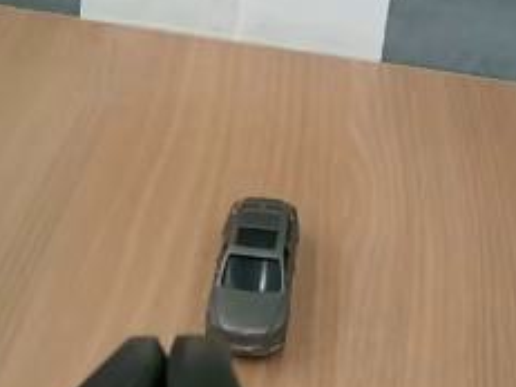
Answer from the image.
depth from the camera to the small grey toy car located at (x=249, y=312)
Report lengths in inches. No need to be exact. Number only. 11
